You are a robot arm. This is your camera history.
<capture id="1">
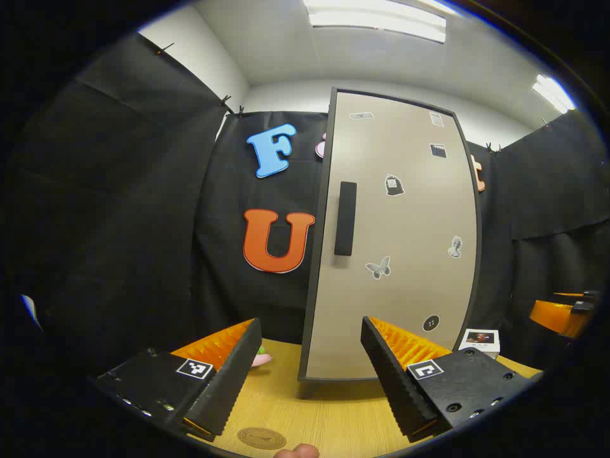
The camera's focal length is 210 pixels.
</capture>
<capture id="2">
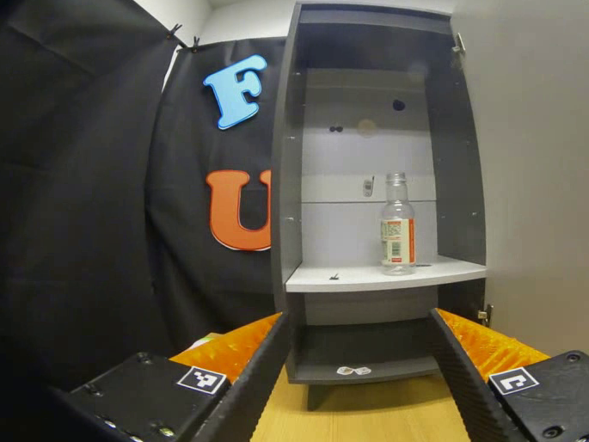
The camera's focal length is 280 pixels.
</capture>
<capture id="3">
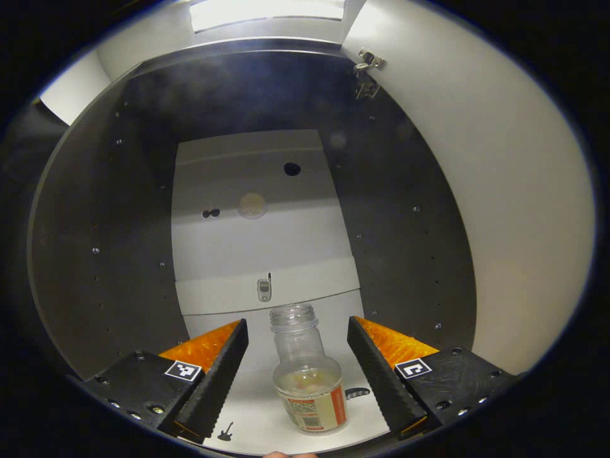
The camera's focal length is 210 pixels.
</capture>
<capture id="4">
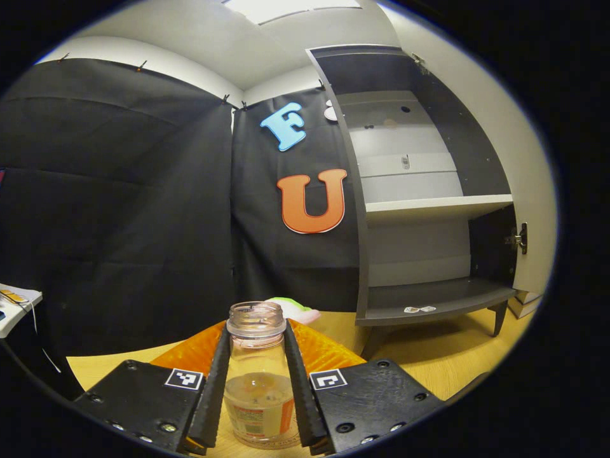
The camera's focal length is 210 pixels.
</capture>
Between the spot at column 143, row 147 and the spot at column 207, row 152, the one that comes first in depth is the spot at column 143, row 147.
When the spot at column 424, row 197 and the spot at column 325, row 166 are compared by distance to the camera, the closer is the spot at column 424, row 197.
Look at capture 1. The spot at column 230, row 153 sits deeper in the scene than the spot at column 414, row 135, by 528 millimeters.
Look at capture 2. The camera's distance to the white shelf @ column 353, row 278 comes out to 417 millimeters.
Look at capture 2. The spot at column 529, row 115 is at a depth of 231 millimeters.
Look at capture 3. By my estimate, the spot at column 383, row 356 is 84 millimeters from the camera.
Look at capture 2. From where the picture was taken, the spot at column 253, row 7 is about 1367 millimeters away.
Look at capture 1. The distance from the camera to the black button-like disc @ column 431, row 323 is 318 millimeters.
